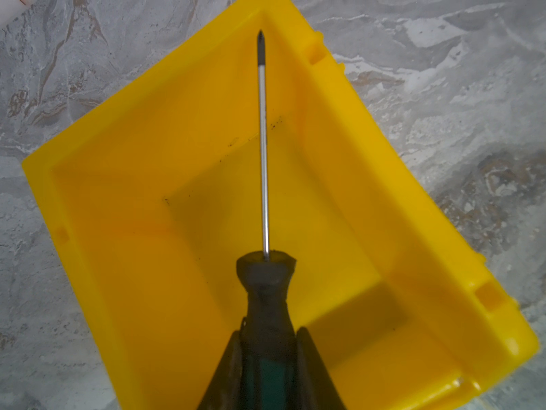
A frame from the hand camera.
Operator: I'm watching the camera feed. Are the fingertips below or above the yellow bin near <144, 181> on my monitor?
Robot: Below.
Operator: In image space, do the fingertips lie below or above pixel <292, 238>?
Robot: Below.
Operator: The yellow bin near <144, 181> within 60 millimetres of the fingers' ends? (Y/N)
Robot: N.
